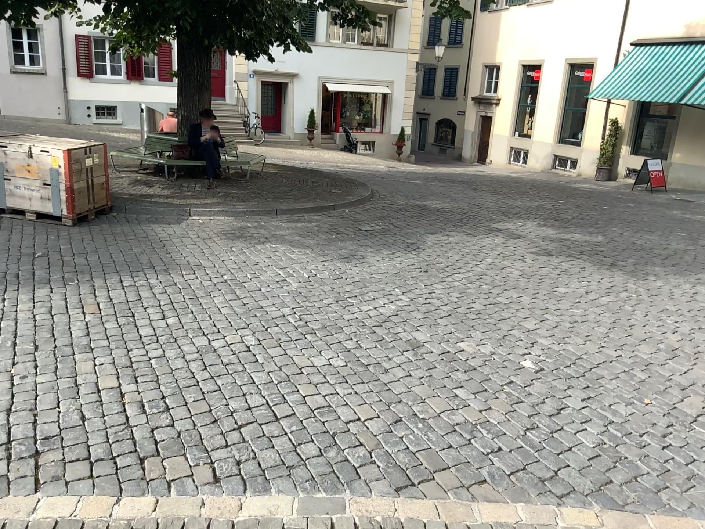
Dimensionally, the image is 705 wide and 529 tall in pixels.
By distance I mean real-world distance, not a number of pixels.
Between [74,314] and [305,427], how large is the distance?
97.4 inches

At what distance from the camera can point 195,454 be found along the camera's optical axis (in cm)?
328

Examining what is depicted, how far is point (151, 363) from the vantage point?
166 inches

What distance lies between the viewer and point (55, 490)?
290 centimetres

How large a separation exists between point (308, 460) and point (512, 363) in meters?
2.00

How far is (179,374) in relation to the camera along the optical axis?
4.09 metres

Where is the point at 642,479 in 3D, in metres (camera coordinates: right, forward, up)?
(1.69, 3.35, -1.23)

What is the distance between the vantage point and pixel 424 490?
10.3 ft

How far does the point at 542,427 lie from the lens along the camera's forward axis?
3781mm

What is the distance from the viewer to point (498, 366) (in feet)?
14.9

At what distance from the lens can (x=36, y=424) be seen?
134 inches

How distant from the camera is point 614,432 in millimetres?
3768

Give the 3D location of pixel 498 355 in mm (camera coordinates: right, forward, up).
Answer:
(1216, 4703, -726)

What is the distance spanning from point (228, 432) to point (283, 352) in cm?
110

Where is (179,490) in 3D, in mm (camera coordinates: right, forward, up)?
(-857, 3000, -1153)

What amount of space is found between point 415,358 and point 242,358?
1.33 m

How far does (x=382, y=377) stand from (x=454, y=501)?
1.30 m
